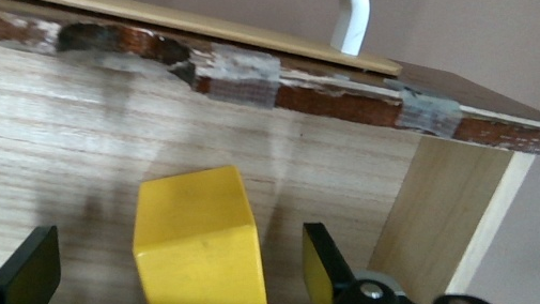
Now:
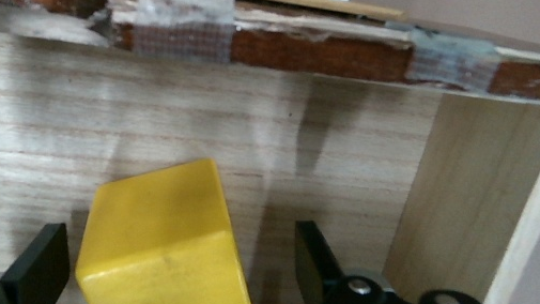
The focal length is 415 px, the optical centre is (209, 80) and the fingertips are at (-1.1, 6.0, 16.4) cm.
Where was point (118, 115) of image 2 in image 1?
[163, 126]
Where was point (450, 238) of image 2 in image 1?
[423, 242]
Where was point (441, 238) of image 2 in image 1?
[416, 242]
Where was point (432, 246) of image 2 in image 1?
[408, 249]
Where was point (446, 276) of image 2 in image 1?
[417, 273]
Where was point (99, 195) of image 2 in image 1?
[145, 190]
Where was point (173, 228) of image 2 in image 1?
[209, 220]
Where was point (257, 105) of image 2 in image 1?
[275, 125]
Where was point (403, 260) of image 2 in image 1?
[384, 259]
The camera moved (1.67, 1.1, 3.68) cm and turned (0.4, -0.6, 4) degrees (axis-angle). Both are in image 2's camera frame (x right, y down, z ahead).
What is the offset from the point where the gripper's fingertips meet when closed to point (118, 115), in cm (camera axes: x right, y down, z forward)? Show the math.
In image 1: (163, 126)
Lens distortion: small
With the camera's turn undone = (163, 126) rotated by (-0.4, 0.6, -4) degrees = (171, 132)
Shift in x = 171 - 118 = 53 px
Pixels from centre = 171 - 209 = -38 px
Depth = (focal length · move right - pixels from centre · move ahead) / shift = (415 · 1.67 - (-38) · 3.68) / 53 = (693.05 - (-139.84)) / 53 = 832.89 / 53 = 15.7 cm
Right of the camera = (x - centre x) · depth / focal length = (118 - 209) · 15.7 / 415 = -3.4 cm
Down from the camera = (y - centre y) · depth / focal length = (115 - 80) · 15.7 / 415 = 1.3 cm
From the fingertips = (right, down, depth) - fingertips = (-3.4, 1.3, 15.7) - (-1.1, 6.0, 16.4) = (-2.3, -4.7, -0.7) cm
If I closed now, would that point be between the fingertips? no
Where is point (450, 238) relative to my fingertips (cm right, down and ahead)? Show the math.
In image 1: (423, 242)
Lens distortion: small
With the camera's turn undone = (423, 242) rotated by (-0.4, 0.6, -4) degrees = (440, 231)
Shift in x = 440 - 450 = -10 px
Pixels from centre = 440 - 209 = 231 px
Depth = (focal length · move right - pixels from centre · move ahead) / shift = (415 · 1.67 - 231 · 3.68) / (-10) = (693.05 - 850.08) / (-10) = -157.03 / (-10) = 15.7 cm
Right of the camera ≈ 9.3 cm
Down from the camera ≈ 6.0 cm
From the fingertips = (right, down, depth) - fingertips = (9.3, 6.0, 15.7) - (-1.1, 6.0, 16.4) = (10.4, 0.0, -0.7) cm
If I closed now, would that point be between the fingertips? no
